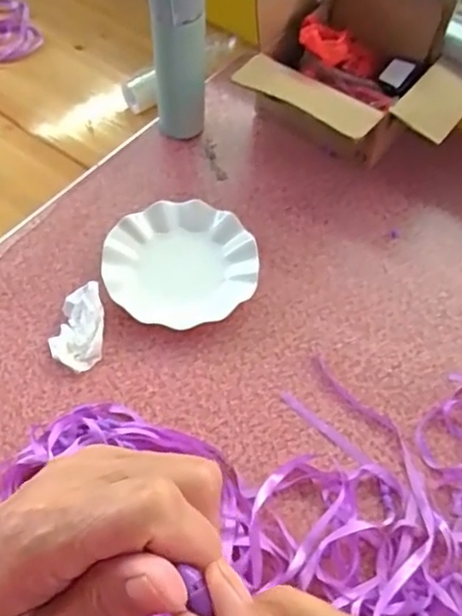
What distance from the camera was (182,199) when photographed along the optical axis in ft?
2.638

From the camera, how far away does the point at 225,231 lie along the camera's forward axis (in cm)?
76.8

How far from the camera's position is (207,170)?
841 mm

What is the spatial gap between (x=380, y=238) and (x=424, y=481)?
12.16 inches

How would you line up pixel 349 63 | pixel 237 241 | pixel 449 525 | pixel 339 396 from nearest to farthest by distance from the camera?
pixel 449 525
pixel 339 396
pixel 237 241
pixel 349 63

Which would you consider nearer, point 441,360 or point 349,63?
point 441,360

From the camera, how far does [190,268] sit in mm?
748

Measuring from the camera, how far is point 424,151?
836 mm

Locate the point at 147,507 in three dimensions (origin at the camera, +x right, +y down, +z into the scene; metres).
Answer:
(-0.025, 0.059, 0.181)

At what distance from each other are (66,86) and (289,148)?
0.394m

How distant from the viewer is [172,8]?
2.257ft

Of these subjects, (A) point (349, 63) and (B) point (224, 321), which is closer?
(B) point (224, 321)

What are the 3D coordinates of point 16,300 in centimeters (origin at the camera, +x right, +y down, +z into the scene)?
(-25.6, -0.9, 72.6)

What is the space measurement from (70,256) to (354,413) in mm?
391

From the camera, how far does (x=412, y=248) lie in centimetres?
78.4

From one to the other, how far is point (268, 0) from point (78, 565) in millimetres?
779

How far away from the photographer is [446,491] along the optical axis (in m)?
0.624

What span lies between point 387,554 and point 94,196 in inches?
21.65

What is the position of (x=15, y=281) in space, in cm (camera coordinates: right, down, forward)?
(-26.2, -3.2, 73.9)

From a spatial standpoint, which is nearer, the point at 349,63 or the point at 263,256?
the point at 263,256

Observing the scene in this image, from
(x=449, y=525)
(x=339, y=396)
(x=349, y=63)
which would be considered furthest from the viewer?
(x=349, y=63)

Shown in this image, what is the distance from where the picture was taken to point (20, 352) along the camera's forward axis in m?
0.688

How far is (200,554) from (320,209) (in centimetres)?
66.8
